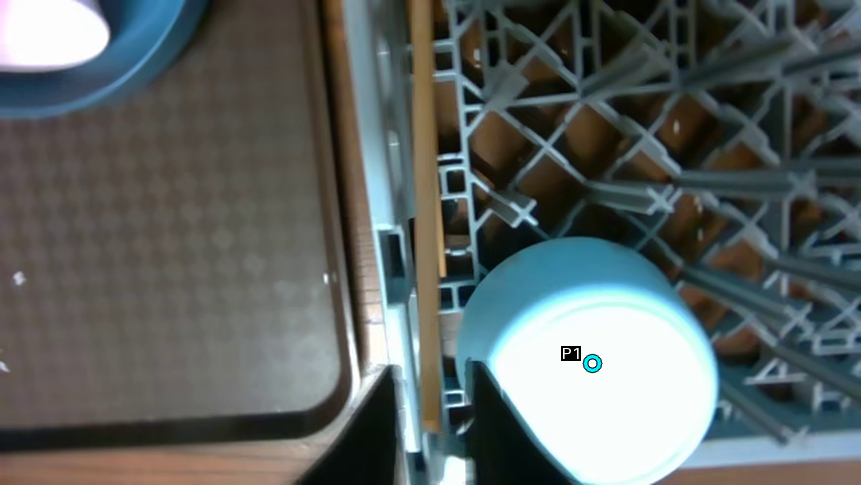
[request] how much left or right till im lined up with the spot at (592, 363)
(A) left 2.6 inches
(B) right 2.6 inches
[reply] (B)
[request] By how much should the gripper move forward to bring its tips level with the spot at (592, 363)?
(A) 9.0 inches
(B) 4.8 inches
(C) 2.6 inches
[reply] (C)
